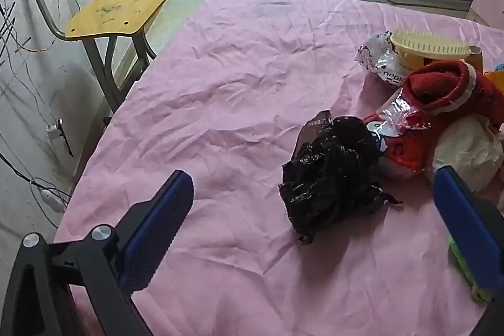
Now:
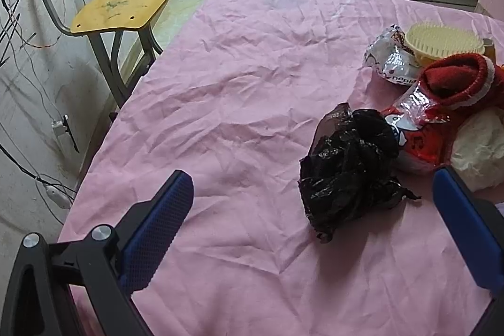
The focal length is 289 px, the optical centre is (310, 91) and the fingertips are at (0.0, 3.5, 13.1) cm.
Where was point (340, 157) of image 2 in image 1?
[320, 163]
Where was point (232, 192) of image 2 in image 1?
[219, 196]
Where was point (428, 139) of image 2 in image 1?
[409, 145]
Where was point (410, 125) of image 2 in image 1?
[392, 132]
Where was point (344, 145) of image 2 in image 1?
[324, 151]
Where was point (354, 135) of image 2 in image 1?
[334, 142]
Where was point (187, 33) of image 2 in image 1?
[177, 40]
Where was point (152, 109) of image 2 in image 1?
[144, 115]
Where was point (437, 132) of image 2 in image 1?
[418, 138]
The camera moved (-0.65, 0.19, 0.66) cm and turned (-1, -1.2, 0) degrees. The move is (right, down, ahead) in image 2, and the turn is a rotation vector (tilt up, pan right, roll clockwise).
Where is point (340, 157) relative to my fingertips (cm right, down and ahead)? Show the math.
Match in image 1: (320, 163)
Lens distortion: small
Without the rotation = (320, 163) rotated by (1, 1.2, 0) degrees = (326, 158)
Parallax in x = 326 - 340 = -14 px
Pixels from centre = 326 - 310 = 16 px
Depth = (focal length * move right - pixels from centre * move ahead) / parallax = (289 * (-0.65) - 16 * 0.66) / (-14) = (-187.85 - 10.56) / (-14) = -198.41 / (-14) = 14.2 cm
Right of the camera = (x - centre x) * depth / focal length = (340 - 310) * 14.2 / 289 = 1.5 cm
Down from the camera = (y - centre y) * depth / focal length = (157 - 91) * 14.2 / 289 = 3.2 cm
From the fingertips = (right, down, depth) - fingertips = (1.5, 3.2, 14.2) - (0.0, 3.5, 13.1) = (1.5, -0.3, 1.1) cm
Would the fingertips close on that exact spot? maybe
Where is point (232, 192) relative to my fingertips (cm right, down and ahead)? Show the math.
Match in image 1: (219, 196)
Lens distortion: too large to triangulate
Depth ~ 16.0 cm
Right of the camera ~ -4.6 cm
Down from the camera ~ 6.0 cm
From the fingertips = (right, down, depth) - fingertips = (-4.6, 6.0, 16.0) - (0.0, 3.5, 13.1) = (-4.6, 2.5, 2.9) cm
Would the fingertips close on that exact spot? no
